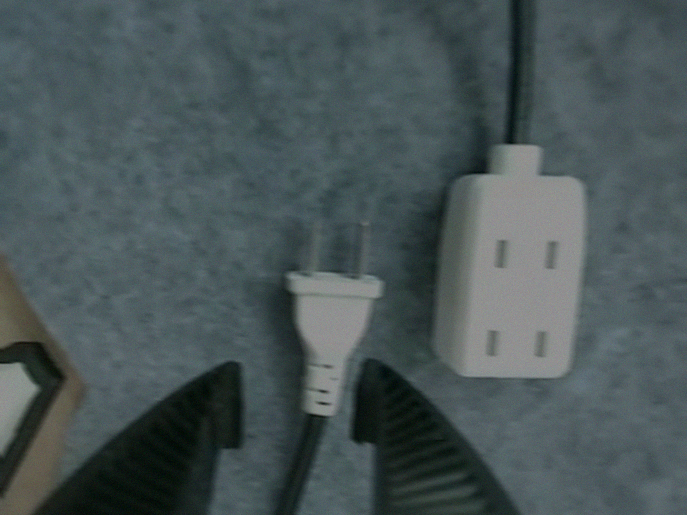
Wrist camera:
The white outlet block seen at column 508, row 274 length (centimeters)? Roughly 6.0 cm at its longest.
